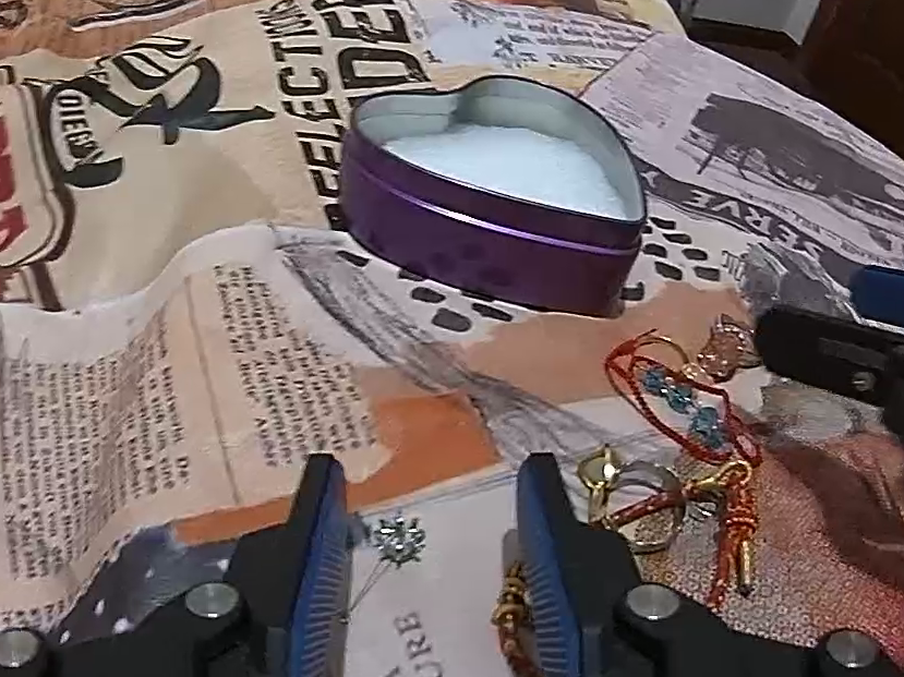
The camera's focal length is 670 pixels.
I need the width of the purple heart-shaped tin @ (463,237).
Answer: 9.4 cm
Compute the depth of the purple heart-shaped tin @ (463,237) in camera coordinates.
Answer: 19.1 cm
